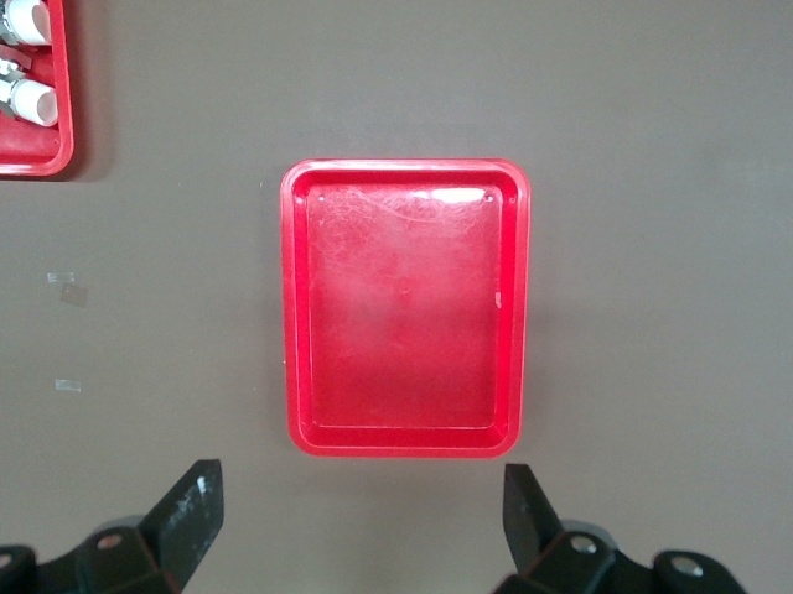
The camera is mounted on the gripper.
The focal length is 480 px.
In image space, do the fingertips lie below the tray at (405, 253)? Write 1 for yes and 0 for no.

1

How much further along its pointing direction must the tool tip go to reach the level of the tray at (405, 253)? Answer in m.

0.392

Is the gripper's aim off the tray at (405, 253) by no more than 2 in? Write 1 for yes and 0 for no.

0

